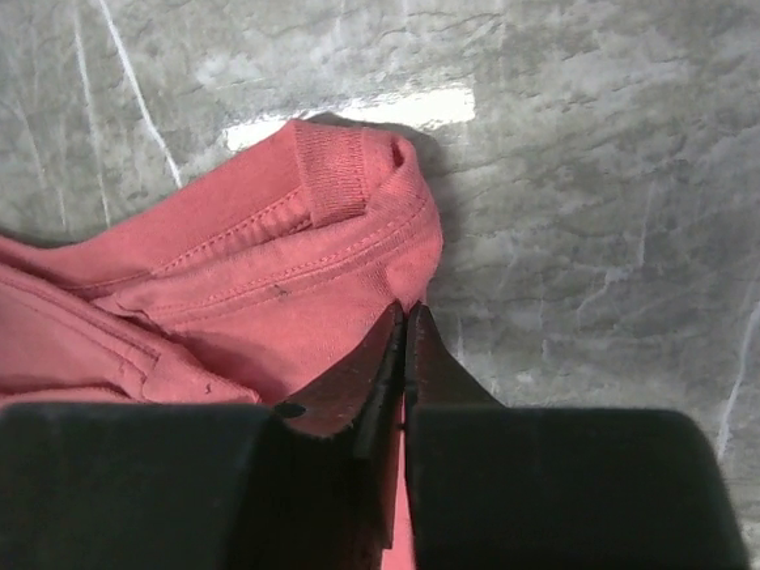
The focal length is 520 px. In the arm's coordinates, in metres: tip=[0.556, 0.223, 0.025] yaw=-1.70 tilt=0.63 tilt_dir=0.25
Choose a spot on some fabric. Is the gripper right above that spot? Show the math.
Fabric: at (228, 294)
Going straight down, the gripper lands at: (412, 311)
Gap right in the image: about -0.056 m
Gap up in the image: about 0.003 m
Image right, in the arm's axes = (cos(yaw), sin(yaw)) = (cos(-1.70), sin(-1.70)) = (-0.129, -0.992)
Image up, in the arm's axes = (-sin(yaw), cos(yaw)) = (0.992, -0.129)
Move = gap right * image right + gap up * image up = -0.056 * (-0.129, -0.992) + 0.003 * (0.992, -0.129) = (0.010, 0.055) m
Goal = tip + move = (0.556, 0.223) + (0.010, 0.055) = (0.566, 0.278) m
Distance to move = sqrt(0.010^2 + 0.055^2) = 0.056 m
Lined up (within 0.02 m)? 0.056 >= 0.02, so no
